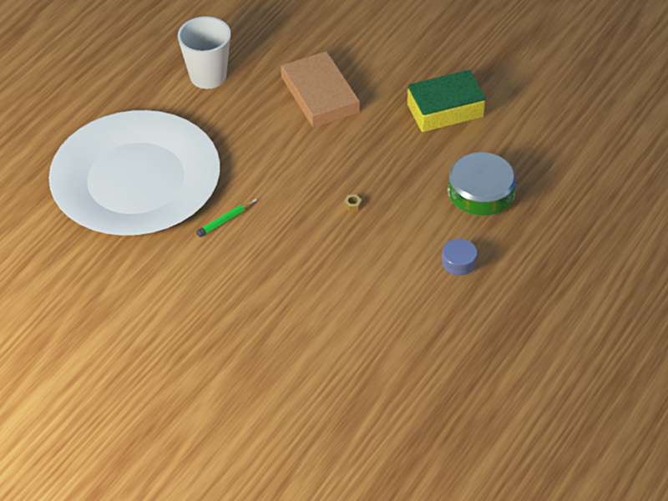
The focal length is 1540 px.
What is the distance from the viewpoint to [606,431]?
5.680 ft

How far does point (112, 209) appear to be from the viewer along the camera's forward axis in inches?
76.71

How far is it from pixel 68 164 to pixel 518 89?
0.609 m

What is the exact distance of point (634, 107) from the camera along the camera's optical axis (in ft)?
6.765

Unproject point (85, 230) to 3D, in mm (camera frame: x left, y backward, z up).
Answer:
(312, -1932, 26)

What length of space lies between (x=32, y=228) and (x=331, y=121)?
0.417 m

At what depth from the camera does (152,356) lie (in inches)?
71.03

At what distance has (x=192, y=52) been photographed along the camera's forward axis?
2.032 meters

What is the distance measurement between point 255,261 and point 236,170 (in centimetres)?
15.6

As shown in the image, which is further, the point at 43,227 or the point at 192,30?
the point at 192,30

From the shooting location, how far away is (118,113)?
6.691ft

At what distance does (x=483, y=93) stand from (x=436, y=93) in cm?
6.2

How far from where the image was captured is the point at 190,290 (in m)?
1.868

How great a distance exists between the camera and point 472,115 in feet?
6.697

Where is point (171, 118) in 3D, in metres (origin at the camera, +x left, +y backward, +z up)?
(0.215, -2.034, 0.174)

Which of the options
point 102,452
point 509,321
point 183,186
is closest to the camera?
point 102,452
